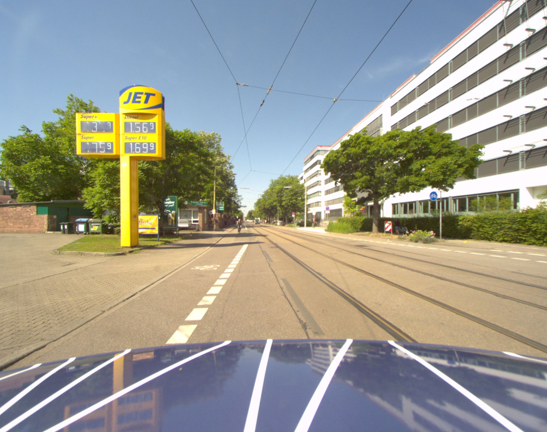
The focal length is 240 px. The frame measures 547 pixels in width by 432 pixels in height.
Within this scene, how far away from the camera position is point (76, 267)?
847 cm

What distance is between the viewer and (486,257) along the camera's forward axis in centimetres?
991

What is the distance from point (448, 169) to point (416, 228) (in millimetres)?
8506

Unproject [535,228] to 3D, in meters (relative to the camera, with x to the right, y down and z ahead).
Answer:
(13.67, 0.65, 12.50)

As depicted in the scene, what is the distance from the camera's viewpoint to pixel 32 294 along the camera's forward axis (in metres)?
5.32

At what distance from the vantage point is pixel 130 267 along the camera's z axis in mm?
8474

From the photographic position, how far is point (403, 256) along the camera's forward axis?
10.6 meters

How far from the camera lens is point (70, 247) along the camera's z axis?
39.9 ft

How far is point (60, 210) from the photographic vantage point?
25.2 m

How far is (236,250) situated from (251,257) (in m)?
2.78

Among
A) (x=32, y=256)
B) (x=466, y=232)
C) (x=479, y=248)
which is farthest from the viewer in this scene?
(x=466, y=232)

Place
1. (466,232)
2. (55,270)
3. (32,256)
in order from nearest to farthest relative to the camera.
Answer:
(55,270) < (32,256) < (466,232)

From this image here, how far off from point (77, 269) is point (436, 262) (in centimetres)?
1297

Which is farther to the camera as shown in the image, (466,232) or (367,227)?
(367,227)

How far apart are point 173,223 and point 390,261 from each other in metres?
15.1

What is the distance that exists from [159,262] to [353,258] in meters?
8.07

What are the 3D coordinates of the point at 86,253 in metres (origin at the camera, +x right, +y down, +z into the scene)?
(-8.33, 1.65, 10.33)

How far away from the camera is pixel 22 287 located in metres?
5.82

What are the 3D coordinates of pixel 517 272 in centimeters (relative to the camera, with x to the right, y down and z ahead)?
(738, 172, 721)

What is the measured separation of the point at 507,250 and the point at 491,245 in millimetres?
1963

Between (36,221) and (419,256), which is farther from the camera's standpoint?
(36,221)

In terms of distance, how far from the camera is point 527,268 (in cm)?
781

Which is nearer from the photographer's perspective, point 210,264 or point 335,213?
point 210,264
